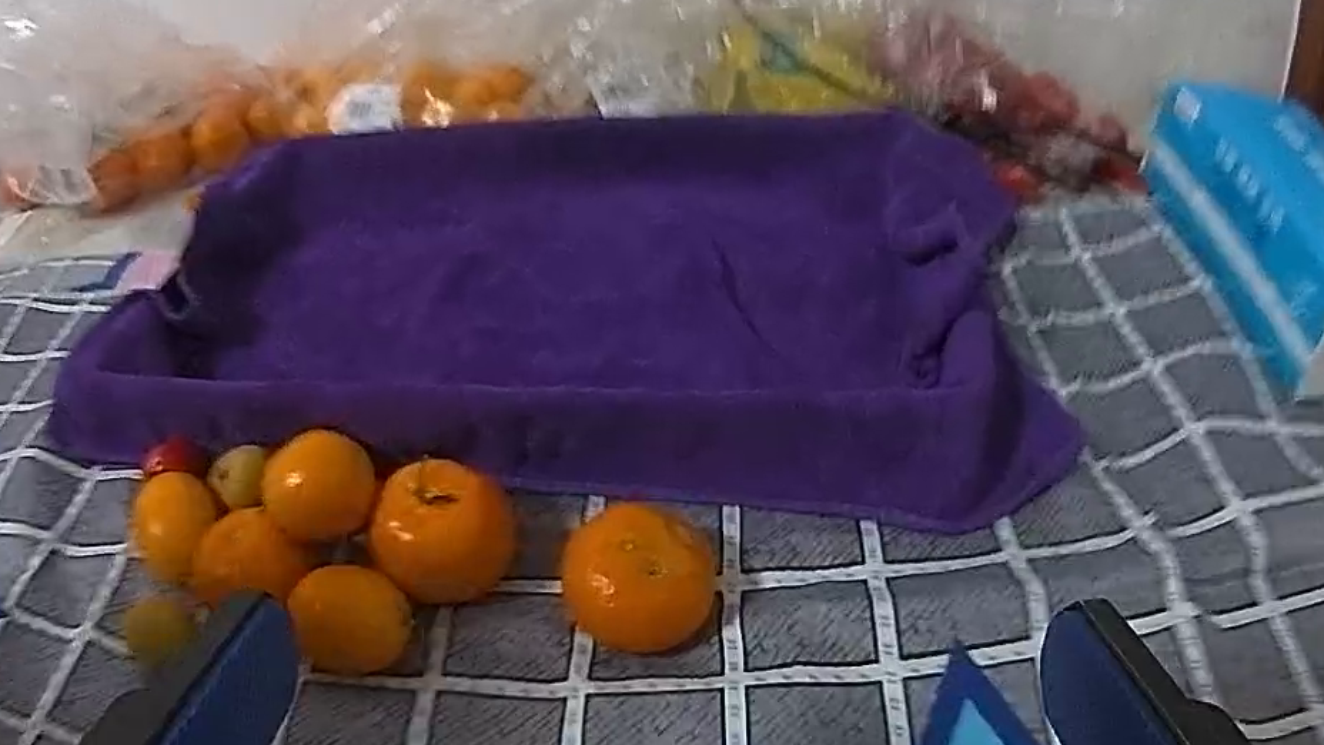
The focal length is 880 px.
Query: Looking at a transparency of this image from its reverse side, is the orange located at (441, 534) to the right or left?
Result: right
Query: To slide the orange located at (441, 534) toward the centre of the photo, which side of it should I push, left or right?
Result: left
